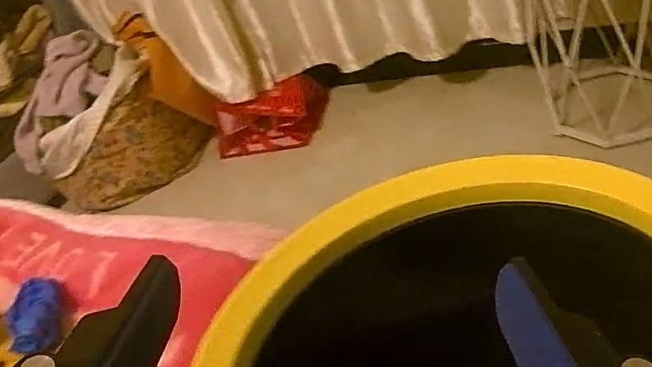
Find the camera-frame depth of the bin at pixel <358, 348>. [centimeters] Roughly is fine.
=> 28 cm
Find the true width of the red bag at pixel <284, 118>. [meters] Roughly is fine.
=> 0.19 m
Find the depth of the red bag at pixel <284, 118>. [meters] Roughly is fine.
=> 1.52 m
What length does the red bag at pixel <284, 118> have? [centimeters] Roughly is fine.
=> 35 cm
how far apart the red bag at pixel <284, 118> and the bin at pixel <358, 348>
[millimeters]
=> 1261 mm
